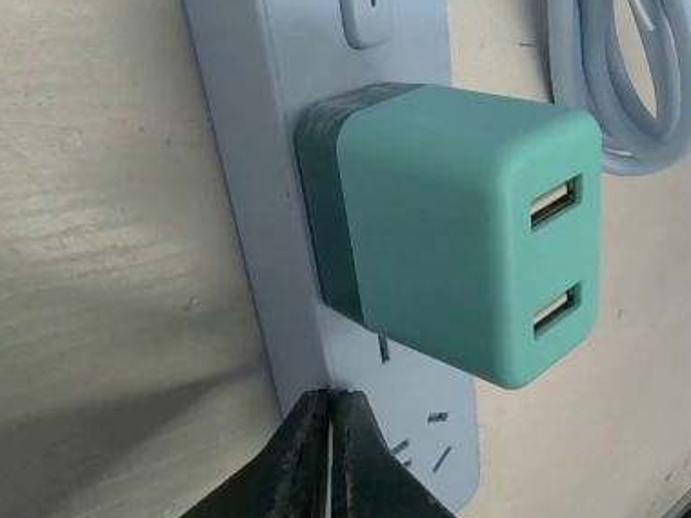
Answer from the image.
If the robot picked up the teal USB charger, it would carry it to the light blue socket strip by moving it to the left in the frame.
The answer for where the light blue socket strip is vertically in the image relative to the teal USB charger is up.
